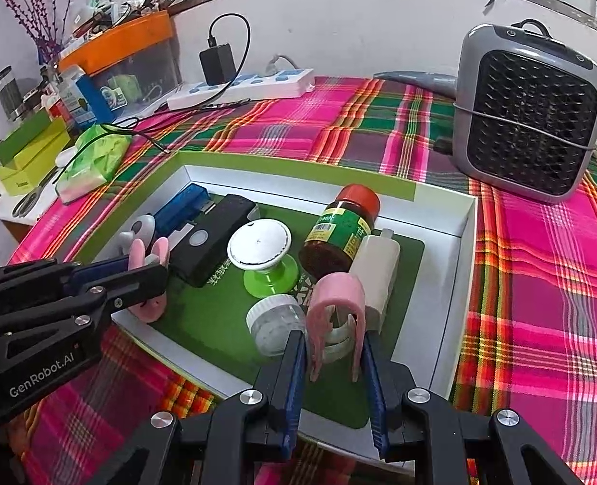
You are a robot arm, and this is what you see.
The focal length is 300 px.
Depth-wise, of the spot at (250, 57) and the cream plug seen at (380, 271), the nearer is the cream plug seen at (380, 271).
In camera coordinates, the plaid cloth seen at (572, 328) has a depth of 113 millimetres.
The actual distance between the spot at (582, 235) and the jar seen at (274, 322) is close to 245 millimetres.
